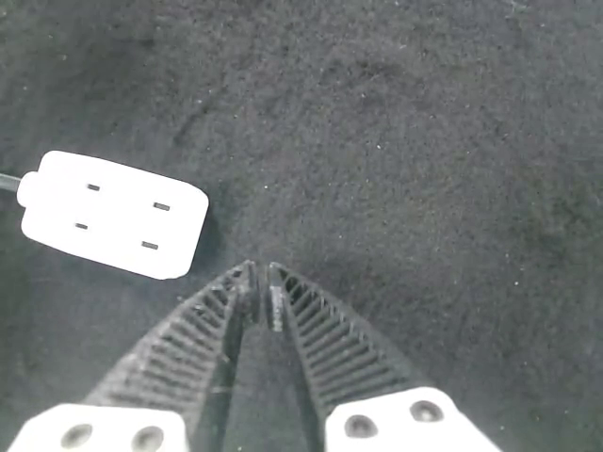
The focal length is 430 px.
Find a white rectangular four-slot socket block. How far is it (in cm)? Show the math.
Pixel: (114, 215)
Edges: (85, 258), (112, 162)
Size in pixels = sqrt((112 - 85)**2 + (258 - 162)**2) = 100 px
Actual size ~ 3.0 cm
Distance from the camera = focal length * actual size / size in pixels = 430 * 3.0 / 100 = 12.9 cm
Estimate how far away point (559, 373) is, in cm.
14.9
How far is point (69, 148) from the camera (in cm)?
14.8
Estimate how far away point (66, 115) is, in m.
0.149
